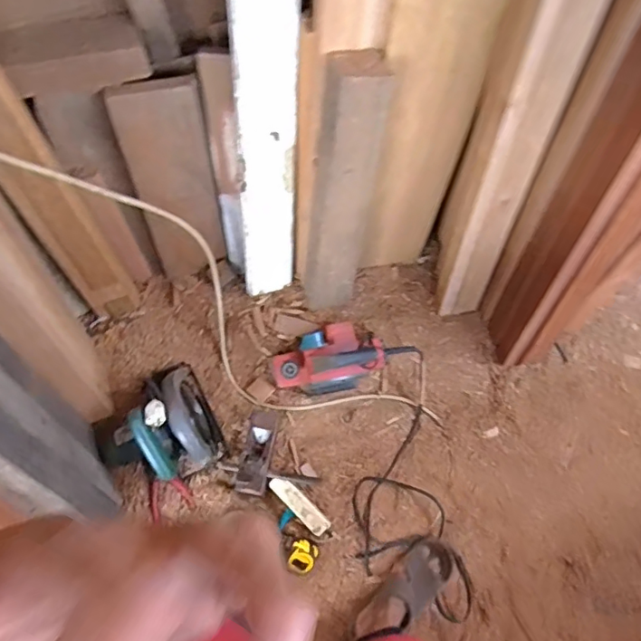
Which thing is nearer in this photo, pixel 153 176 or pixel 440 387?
pixel 153 176

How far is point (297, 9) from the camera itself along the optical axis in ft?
2.852

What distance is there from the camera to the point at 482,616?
119.4 centimetres

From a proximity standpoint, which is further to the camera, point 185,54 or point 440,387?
point 440,387

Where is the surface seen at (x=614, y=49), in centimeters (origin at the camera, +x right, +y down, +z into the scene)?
(41.4, -38.2, 77.3)

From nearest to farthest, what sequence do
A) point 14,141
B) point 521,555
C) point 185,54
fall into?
point 14,141
point 185,54
point 521,555

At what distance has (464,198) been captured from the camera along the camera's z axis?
42.78 inches

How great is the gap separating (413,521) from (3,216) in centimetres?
102.4

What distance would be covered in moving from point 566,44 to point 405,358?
0.722 m

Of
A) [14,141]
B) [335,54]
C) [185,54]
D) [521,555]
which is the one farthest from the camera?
[521,555]

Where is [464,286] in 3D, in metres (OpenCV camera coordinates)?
(0.322, -0.076, 1.229)

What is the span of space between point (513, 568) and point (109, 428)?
3.071ft

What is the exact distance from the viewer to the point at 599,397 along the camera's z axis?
4.226 feet

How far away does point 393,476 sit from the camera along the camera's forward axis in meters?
1.227

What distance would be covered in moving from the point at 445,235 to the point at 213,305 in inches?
22.17

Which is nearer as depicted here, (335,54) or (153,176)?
(335,54)

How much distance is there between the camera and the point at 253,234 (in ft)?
3.971

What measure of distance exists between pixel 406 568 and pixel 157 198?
0.949m

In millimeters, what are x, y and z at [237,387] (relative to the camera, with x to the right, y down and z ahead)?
(-189, 152, 1254)

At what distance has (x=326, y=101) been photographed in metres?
0.889

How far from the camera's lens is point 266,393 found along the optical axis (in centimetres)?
125.5

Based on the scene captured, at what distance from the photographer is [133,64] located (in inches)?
38.28

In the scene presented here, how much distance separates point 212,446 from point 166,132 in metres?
0.636
